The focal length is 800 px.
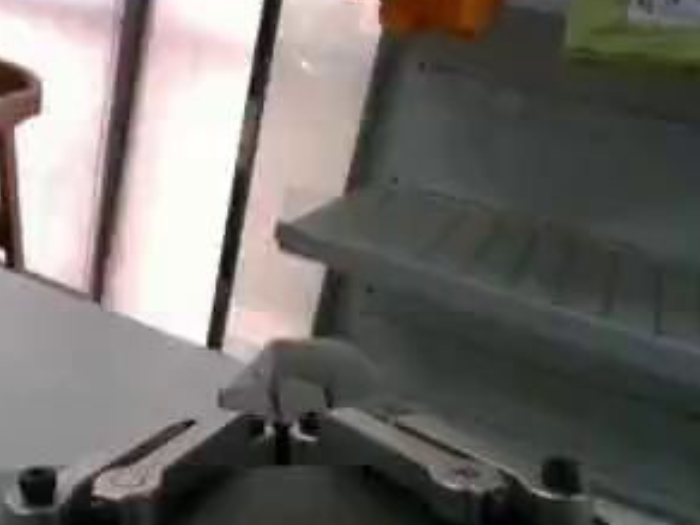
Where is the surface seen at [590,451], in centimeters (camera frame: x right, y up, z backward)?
(38.5, -30.5, -135.4)

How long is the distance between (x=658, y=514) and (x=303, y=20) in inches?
39.54

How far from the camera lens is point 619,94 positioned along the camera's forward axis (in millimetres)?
1246

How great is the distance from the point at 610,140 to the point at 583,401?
417 millimetres

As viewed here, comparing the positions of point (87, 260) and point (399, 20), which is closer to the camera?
point (399, 20)

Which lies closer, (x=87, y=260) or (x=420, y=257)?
(x=420, y=257)

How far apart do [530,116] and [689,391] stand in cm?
48.2

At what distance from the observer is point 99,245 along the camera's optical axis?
6.375ft

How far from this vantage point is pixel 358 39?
138.0 cm

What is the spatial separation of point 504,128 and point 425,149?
13.5 centimetres

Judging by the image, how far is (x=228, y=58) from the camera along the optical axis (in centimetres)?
171.1

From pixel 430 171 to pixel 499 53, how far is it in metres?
0.222

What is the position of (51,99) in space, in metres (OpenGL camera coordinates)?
(-0.760, 0.414, -1.933)

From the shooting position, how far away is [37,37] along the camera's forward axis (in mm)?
1909

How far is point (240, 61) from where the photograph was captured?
1.701 meters

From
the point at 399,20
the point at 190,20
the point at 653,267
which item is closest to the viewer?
the point at 399,20

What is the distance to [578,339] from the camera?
0.947 metres

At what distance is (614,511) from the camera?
447 mm

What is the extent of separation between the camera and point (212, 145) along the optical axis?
1.772m

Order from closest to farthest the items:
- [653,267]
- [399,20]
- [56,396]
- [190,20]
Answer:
[56,396], [399,20], [653,267], [190,20]

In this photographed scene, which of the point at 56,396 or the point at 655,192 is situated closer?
the point at 56,396

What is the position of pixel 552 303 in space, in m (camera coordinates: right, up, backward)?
(0.234, -0.047, -0.972)

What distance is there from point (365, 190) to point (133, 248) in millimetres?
833
